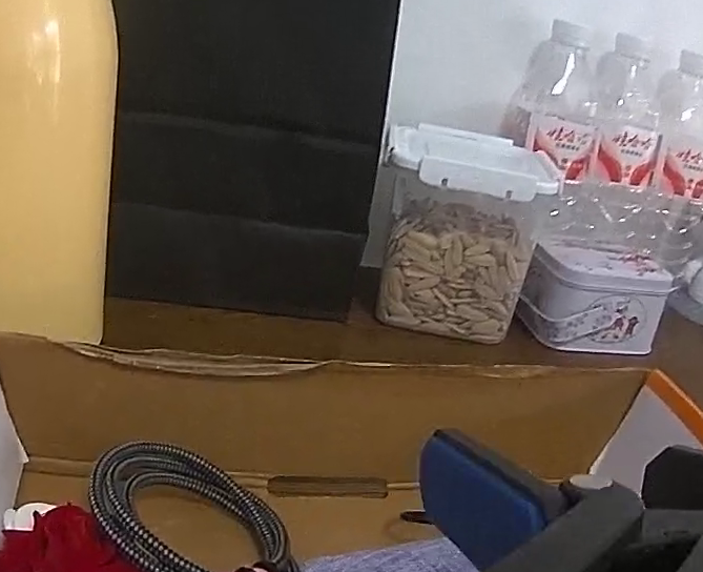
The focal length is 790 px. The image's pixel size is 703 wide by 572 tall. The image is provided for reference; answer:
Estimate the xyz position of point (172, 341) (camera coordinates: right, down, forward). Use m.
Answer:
(-0.112, 0.035, 0.486)

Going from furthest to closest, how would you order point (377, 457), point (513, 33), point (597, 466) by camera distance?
1. point (513, 33)
2. point (597, 466)
3. point (377, 457)

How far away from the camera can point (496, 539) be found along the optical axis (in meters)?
0.12

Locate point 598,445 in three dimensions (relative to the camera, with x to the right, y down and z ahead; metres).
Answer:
(0.136, 0.085, 0.404)

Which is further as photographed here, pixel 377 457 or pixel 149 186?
pixel 149 186

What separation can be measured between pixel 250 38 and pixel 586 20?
30.7cm

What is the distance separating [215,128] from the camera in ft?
1.63

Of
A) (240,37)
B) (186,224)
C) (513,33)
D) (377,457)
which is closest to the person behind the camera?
(377,457)

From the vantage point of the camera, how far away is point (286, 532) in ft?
1.05

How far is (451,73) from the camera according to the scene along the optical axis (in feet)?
2.03

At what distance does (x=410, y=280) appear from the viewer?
542mm

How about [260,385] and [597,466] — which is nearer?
[260,385]

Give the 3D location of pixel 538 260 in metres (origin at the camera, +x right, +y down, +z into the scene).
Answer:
(0.143, -0.018, 0.584)

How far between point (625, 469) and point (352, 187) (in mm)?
254

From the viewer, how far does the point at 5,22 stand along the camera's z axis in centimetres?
32.1

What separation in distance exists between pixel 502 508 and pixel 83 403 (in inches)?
9.93

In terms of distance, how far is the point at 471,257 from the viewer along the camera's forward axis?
532 mm

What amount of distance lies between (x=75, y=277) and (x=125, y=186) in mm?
116

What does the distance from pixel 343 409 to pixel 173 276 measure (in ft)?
0.71

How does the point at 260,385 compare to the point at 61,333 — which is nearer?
the point at 260,385

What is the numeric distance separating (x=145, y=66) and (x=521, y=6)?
0.32 metres

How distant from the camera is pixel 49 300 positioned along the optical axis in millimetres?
393

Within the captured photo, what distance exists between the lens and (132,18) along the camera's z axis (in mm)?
468
